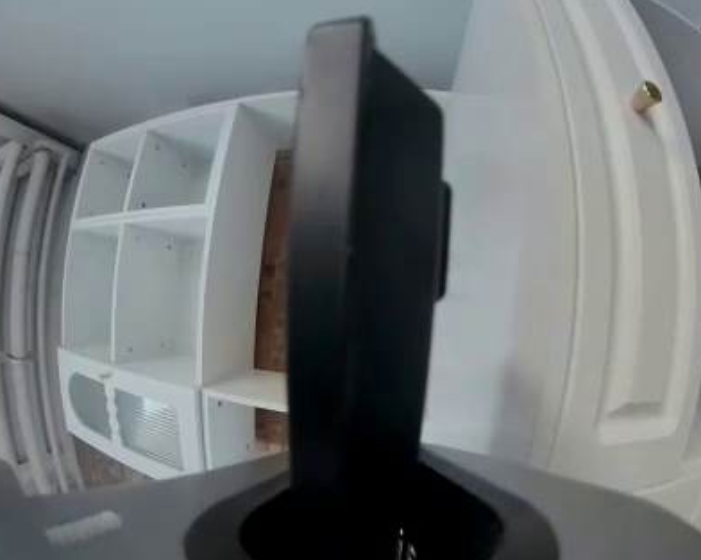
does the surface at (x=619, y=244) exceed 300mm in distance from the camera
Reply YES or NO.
NO.

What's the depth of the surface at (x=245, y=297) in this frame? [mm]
About 722mm.

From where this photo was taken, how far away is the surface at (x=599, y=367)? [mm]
About 125mm.

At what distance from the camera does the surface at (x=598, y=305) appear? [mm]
About 130mm.

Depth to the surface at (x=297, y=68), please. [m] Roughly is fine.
About 0.83m.

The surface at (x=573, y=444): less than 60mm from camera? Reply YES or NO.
NO.

